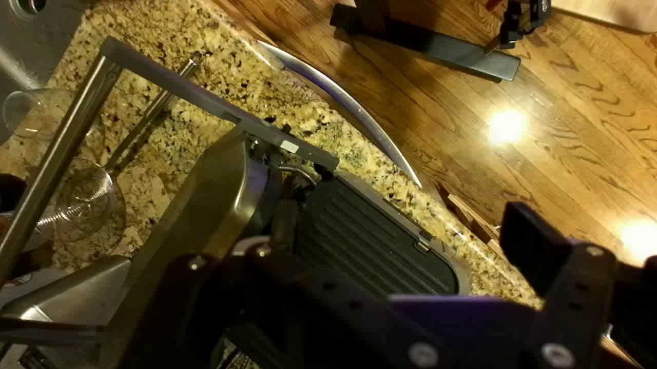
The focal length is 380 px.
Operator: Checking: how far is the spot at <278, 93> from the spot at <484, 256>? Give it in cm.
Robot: 39.0
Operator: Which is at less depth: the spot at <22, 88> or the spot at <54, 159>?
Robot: spot at <54, 159>
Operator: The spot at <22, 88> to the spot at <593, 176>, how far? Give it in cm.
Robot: 174.8
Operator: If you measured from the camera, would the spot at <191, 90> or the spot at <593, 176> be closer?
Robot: spot at <191, 90>
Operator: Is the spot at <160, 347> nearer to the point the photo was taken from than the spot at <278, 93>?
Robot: yes
